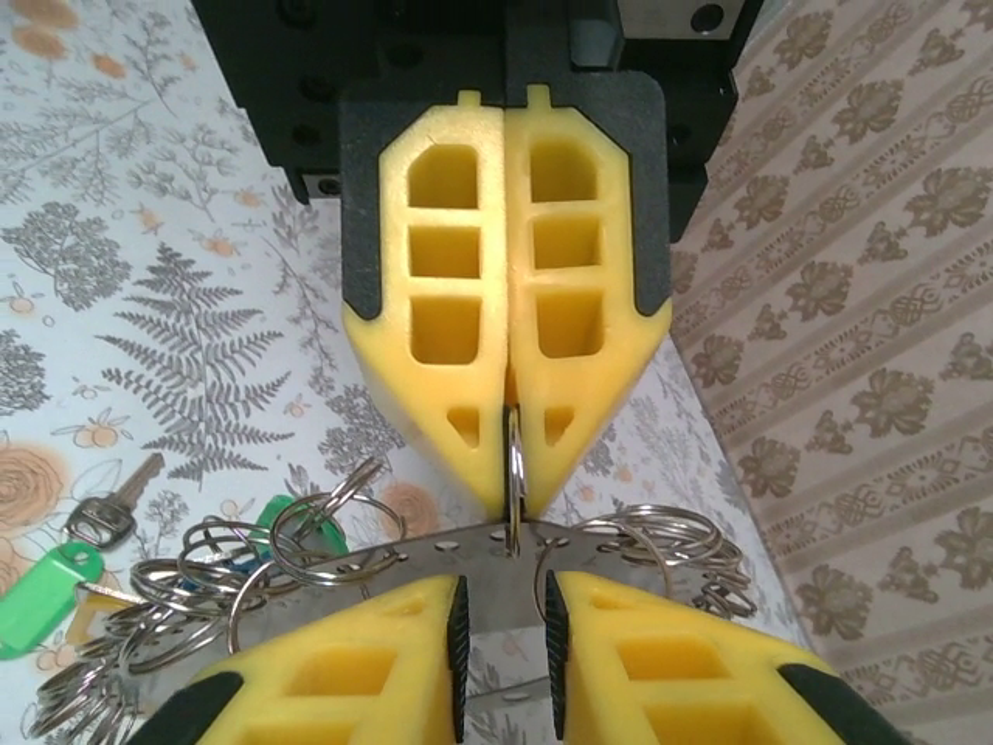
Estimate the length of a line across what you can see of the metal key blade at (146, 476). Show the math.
True span ≈ 2.8 cm
Opposite edges: (118, 505), (163, 460)
Apparent span = √((163 - 118)² + (505 - 460)²) = 64 px
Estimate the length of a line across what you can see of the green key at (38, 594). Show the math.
True span ≈ 2.3 cm
Opposite edges: (21, 577), (63, 619)
Apparent span = √((63 - 21)² + (619 - 577)²) = 59 px
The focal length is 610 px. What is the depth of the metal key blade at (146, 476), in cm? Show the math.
Distance = focal length × true span / apparent span = 610 × 2.8 / 64 = 26.7 cm
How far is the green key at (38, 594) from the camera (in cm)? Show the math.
Distance = focal length × true span / apparent span = 610 × 2.3 / 59 = 23.8 cm
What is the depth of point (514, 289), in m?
0.09
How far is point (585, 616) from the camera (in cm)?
7.4
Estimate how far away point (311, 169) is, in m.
0.14
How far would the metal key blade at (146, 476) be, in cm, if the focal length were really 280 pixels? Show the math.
Distance = focal length × true span / apparent span = 280 × 2.8 / 64 = 12.2 cm
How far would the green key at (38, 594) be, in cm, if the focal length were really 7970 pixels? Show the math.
Distance = focal length × true span / apparent span = 7970 × 2.3 / 59 = 310.7 cm
